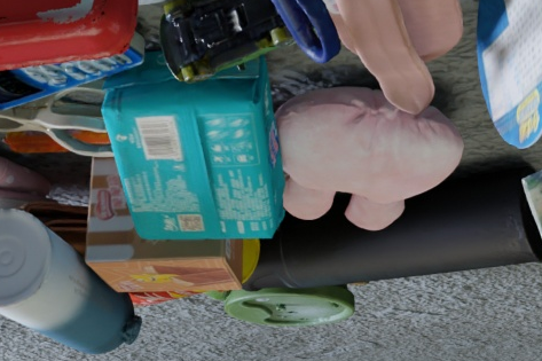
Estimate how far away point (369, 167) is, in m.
0.650
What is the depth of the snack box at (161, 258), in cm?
72.7
